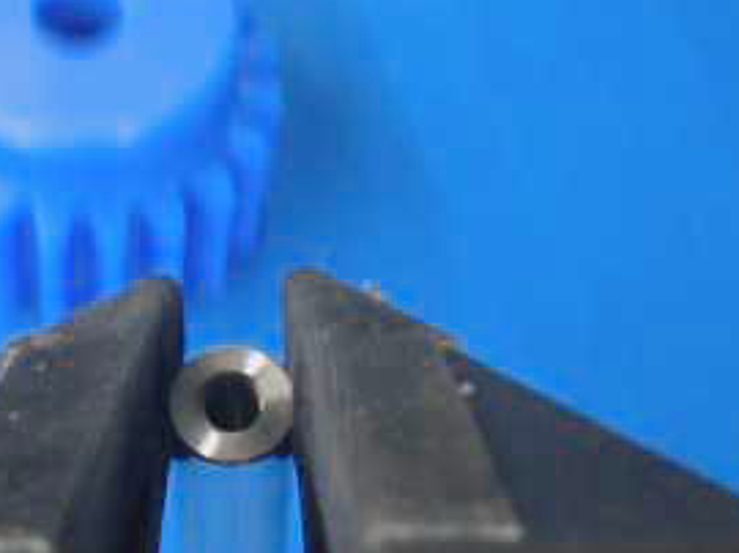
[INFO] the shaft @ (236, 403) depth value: 0.156 m.
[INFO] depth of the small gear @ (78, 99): 0.255 m.
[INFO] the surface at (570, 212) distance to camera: 0.309 m.
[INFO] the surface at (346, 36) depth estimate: 0.323 m.
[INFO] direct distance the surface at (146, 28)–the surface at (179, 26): 0.005 m.
